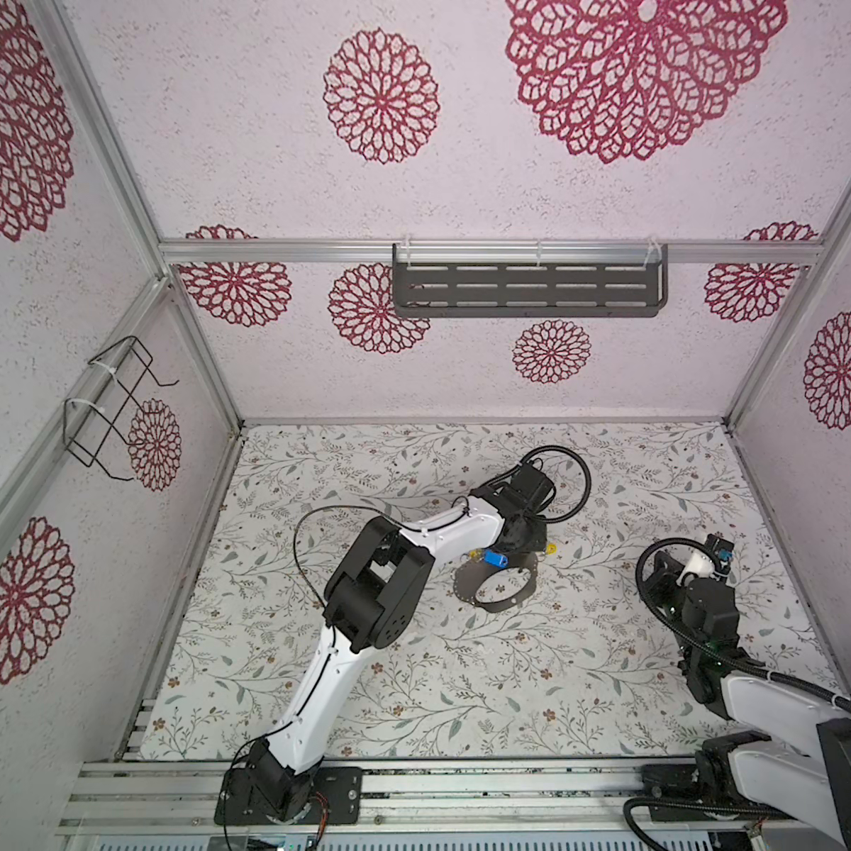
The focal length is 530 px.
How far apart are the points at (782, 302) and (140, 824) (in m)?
1.413
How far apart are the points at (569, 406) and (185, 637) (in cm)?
93.1
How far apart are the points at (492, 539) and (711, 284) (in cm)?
69.5
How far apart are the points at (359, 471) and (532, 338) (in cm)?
46.9
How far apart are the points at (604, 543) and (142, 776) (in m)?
0.855
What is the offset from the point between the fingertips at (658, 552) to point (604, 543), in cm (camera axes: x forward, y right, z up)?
13.7, -5.5, -0.3
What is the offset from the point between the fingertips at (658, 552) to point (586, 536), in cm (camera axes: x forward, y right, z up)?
14.7, -8.8, 1.0
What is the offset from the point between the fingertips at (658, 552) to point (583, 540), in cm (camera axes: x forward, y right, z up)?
14.4, -9.5, 0.3
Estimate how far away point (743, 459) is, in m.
1.240
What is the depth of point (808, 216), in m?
0.925
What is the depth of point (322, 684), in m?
0.618
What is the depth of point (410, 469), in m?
1.149
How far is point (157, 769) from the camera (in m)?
0.791
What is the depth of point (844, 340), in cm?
93.7
